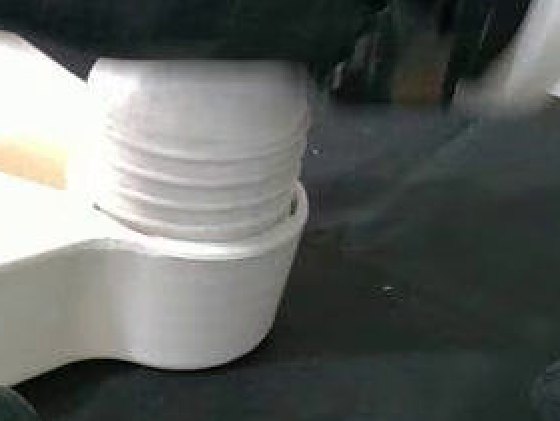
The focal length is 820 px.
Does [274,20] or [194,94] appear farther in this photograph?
[194,94]

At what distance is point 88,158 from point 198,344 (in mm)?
51

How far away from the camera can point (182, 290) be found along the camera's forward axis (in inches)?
7.16

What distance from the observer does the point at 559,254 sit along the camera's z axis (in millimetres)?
284

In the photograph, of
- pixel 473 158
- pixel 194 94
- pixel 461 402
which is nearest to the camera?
pixel 194 94

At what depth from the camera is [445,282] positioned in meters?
0.255

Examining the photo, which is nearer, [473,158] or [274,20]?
[274,20]

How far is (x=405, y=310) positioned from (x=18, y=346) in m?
0.115

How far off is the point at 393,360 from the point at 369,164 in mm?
116

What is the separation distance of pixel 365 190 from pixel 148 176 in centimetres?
14.1

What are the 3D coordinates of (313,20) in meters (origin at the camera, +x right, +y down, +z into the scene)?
(0.005, -0.026, 0.117)

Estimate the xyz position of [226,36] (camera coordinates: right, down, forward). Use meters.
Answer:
(-0.008, -0.024, 0.115)

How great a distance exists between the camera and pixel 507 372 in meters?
0.222

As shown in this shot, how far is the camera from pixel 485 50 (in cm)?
13.1

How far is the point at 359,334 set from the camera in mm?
225

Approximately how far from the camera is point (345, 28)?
0.119 metres

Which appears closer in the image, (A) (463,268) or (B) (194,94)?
(B) (194,94)

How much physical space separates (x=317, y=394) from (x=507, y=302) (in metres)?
0.082

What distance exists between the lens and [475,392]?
0.212 meters

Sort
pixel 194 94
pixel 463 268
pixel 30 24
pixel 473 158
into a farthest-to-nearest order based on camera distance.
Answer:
1. pixel 473 158
2. pixel 463 268
3. pixel 194 94
4. pixel 30 24

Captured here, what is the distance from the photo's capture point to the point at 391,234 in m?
0.275

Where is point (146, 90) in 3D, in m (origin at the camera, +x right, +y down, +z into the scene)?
(-0.027, -0.023, 0.163)

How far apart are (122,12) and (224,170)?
6.4 cm
